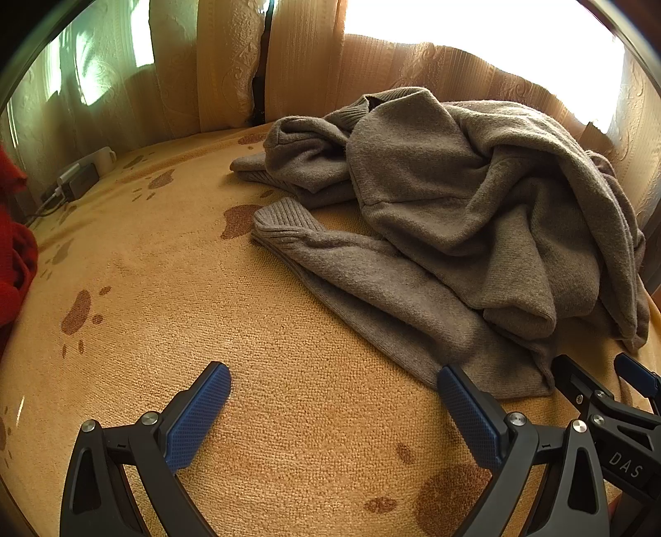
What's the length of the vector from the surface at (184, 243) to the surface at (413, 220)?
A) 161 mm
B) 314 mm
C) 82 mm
A
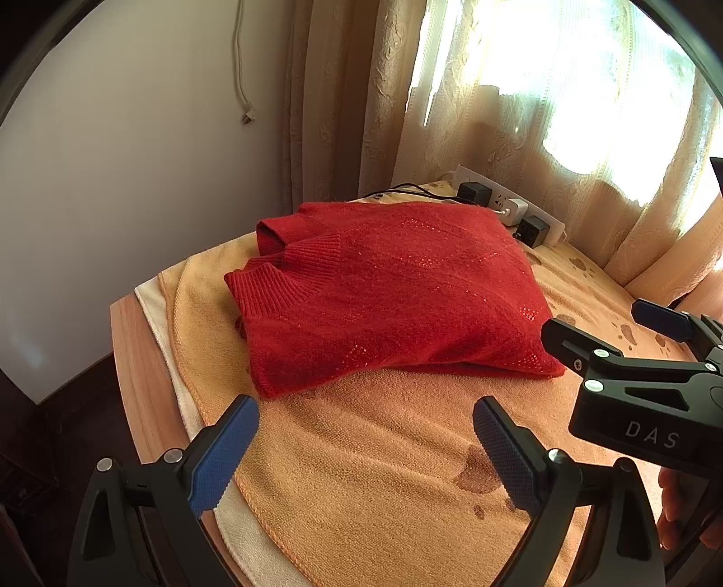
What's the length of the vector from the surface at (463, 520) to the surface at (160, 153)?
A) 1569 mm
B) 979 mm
B
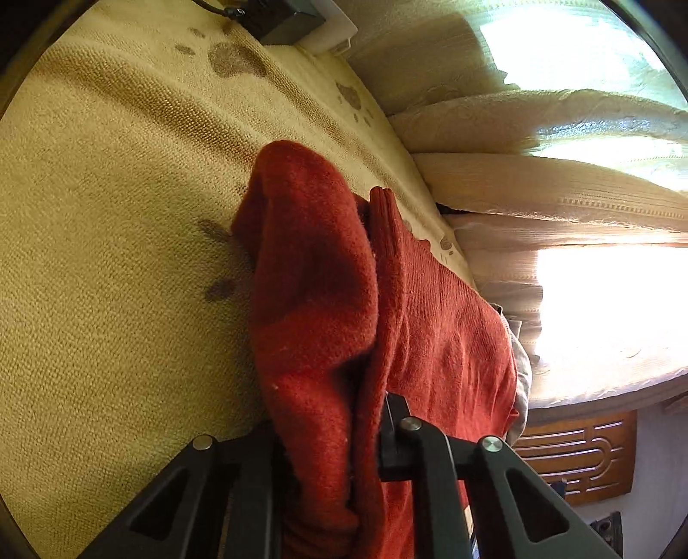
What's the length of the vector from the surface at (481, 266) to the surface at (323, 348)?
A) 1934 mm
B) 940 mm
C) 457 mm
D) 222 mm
C
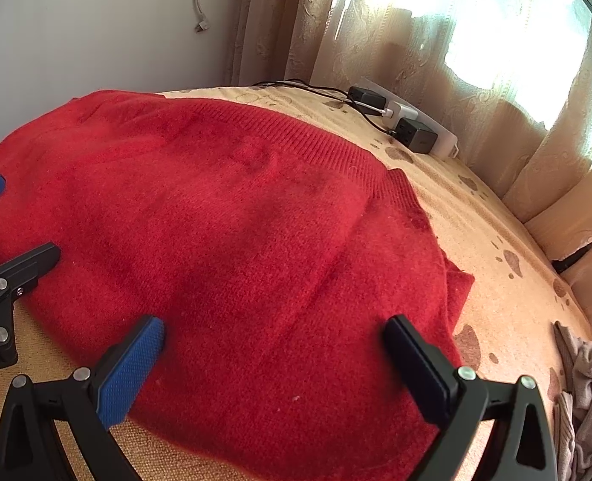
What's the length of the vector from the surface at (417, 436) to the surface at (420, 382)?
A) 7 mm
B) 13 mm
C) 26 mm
C
